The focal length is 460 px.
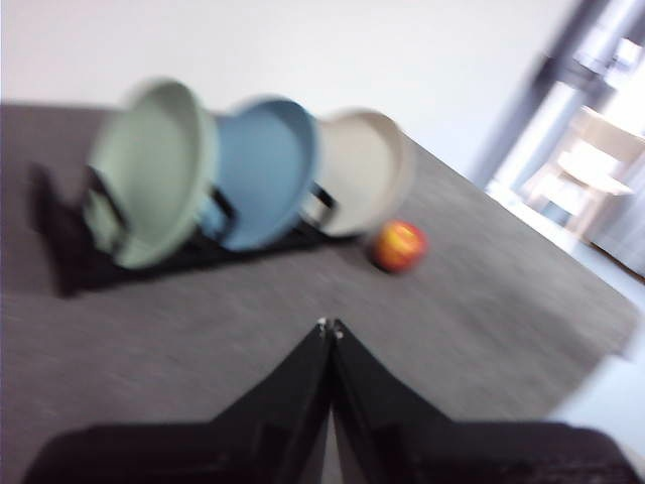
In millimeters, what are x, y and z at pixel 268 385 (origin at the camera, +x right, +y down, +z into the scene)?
(-12, 29, 92)

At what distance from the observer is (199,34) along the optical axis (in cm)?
79.2

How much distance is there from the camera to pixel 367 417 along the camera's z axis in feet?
0.264

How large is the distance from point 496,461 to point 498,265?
2.597 feet

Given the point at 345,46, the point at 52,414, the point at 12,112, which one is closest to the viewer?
the point at 52,414

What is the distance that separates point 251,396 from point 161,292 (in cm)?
42.8

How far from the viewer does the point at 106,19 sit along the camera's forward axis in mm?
694

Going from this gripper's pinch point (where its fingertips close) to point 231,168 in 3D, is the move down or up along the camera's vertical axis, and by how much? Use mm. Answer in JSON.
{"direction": "up", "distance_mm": 126}

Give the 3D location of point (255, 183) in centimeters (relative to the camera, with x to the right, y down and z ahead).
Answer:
(-9.3, -7.4, 56.8)

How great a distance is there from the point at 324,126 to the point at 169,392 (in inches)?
17.49

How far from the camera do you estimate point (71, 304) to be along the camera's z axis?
0.433 m

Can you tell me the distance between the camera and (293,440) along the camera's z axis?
0.256 ft

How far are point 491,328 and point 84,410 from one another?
1.654 feet

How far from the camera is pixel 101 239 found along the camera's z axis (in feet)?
1.583

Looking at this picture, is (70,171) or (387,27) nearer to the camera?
(70,171)

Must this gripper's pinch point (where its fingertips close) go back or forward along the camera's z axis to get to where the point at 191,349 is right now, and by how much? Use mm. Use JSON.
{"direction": "forward", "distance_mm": 318}

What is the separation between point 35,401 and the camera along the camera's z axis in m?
0.353

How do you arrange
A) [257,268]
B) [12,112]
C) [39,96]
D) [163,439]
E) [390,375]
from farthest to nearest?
[39,96] → [12,112] → [257,268] → [390,375] → [163,439]

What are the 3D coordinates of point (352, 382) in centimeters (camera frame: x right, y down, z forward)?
(0.5, 2.9, 9.3)

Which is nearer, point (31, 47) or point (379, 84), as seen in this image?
point (31, 47)

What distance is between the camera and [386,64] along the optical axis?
1.107 metres

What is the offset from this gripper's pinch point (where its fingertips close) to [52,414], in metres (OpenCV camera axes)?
(-0.212, 0.102, 0.227)

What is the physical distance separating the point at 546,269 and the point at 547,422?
0.872 metres

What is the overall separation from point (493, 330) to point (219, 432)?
63.7cm

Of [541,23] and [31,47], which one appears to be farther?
[541,23]

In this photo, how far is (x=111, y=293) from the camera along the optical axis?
18.09 inches

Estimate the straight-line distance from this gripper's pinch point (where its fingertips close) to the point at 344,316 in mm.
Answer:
434
